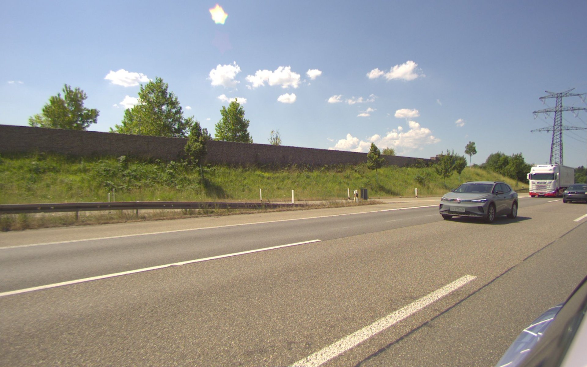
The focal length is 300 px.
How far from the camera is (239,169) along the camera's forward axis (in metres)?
30.9

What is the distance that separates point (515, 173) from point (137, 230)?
294 ft

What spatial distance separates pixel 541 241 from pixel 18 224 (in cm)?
1508

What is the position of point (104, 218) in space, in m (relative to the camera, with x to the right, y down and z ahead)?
(-6.71, 1.36, 10.99)

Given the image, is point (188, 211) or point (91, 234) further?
point (188, 211)

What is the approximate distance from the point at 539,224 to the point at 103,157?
95.4 ft

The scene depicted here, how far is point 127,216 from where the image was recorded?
38.3 feet

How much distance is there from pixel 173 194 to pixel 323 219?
578 inches

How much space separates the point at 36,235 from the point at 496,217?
15.6 m

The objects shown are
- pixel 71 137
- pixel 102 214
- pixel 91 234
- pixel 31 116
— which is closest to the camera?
pixel 91 234

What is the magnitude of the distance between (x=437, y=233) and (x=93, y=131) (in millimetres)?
27527

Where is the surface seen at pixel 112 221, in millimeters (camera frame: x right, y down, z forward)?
(-6376, 1444, 10921)

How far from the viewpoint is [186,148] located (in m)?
26.1

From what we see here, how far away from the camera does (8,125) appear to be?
23.1 m

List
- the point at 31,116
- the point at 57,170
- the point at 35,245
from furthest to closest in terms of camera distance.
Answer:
1. the point at 31,116
2. the point at 57,170
3. the point at 35,245

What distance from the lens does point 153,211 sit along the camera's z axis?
12.5m

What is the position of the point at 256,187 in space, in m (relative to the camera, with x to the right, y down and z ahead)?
(-3.21, 0.73, 29.25)

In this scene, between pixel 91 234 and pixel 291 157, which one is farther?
pixel 291 157

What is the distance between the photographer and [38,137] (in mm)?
24020

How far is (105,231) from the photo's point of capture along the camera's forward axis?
9022mm

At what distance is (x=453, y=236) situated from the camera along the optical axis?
8428 mm

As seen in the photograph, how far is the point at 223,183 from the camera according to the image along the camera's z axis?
2798cm

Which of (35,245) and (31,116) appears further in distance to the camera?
(31,116)
